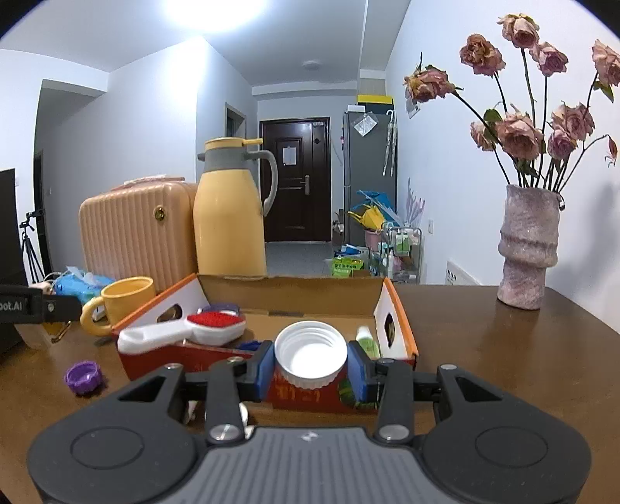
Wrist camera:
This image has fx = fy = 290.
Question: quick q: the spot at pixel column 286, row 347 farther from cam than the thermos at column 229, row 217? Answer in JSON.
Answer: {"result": false}

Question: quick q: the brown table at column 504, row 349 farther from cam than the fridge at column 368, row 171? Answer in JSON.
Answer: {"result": false}

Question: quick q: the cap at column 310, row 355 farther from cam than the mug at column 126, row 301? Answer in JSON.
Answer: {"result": false}

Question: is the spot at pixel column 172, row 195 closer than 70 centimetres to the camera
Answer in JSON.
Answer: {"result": true}

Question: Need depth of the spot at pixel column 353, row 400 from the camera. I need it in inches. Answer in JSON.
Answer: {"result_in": 9.9}

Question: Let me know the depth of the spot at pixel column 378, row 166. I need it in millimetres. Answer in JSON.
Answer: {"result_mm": 2800}

